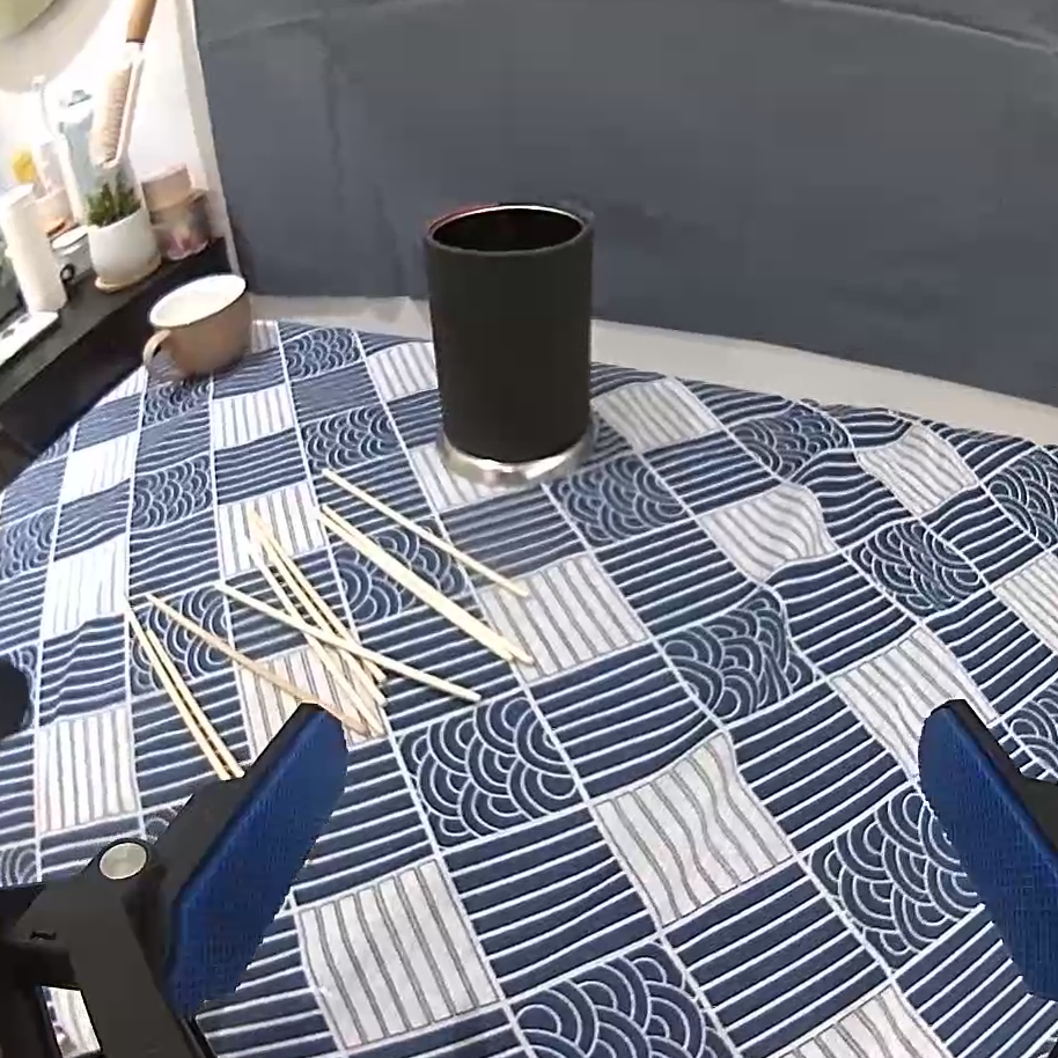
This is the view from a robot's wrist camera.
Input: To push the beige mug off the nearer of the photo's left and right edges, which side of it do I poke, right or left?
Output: Right.
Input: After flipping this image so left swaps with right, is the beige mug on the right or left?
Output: Right.
